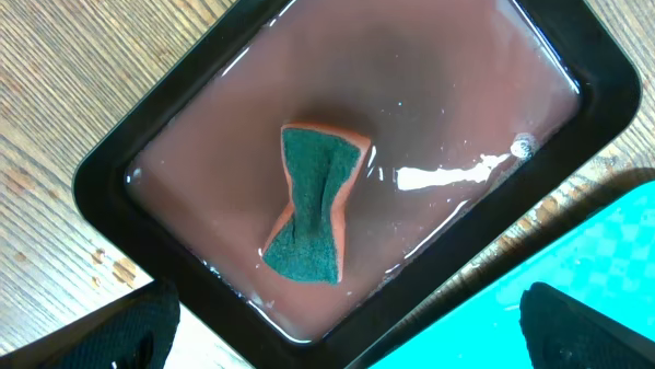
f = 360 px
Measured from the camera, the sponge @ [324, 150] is 20.0 centimetres away.
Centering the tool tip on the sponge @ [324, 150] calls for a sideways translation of 1.5 centimetres to the left.
